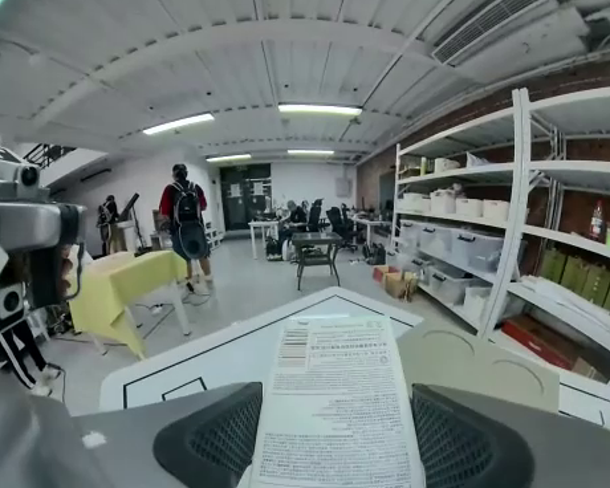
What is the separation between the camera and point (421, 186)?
2.63 metres

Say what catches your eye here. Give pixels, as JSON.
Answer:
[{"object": "package", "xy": [332, 431]}]

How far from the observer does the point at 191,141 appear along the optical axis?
4608mm

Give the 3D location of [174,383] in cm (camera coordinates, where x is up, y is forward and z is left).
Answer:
(-20.3, 24.2, 21.3)

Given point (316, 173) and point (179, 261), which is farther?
point (316, 173)

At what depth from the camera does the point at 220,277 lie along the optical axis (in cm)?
314.3

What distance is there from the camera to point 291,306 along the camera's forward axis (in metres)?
0.47

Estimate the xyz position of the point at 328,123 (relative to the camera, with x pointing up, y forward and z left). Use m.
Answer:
(2.621, 4.171, -0.434)

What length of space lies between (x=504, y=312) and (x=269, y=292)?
2.55m

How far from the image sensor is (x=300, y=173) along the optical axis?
6.06 meters

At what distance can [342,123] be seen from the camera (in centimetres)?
412.8

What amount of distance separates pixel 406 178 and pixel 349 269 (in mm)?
1665

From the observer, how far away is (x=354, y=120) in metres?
3.16

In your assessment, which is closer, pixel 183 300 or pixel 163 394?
pixel 163 394

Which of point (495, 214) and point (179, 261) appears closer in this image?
point (495, 214)

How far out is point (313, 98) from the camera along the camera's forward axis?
10.214ft

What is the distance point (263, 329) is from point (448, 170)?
2.14m

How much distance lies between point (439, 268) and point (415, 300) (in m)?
0.49
